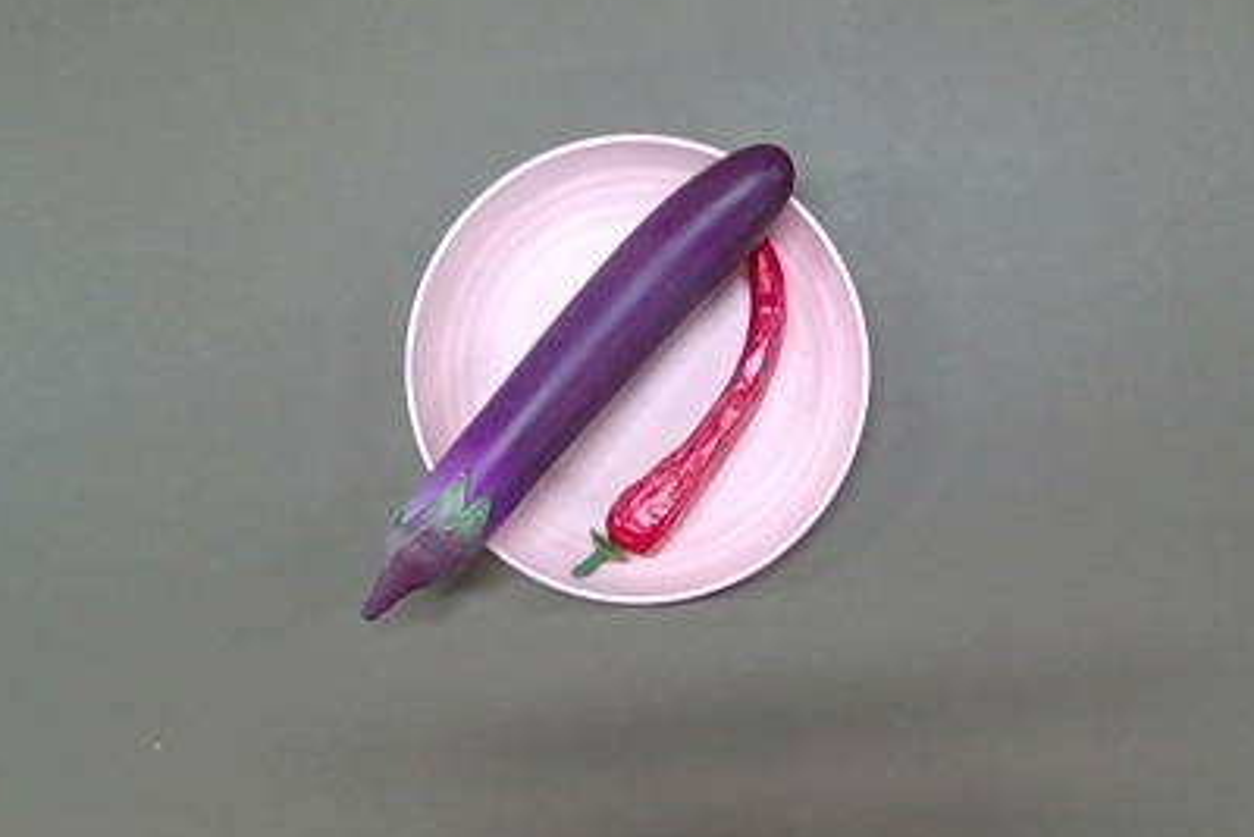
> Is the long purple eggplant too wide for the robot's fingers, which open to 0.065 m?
no
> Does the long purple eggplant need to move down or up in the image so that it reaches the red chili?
down
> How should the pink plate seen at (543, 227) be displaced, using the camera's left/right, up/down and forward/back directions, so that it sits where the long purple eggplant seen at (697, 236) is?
right 0.068 m / down 0.018 m / back 0.055 m
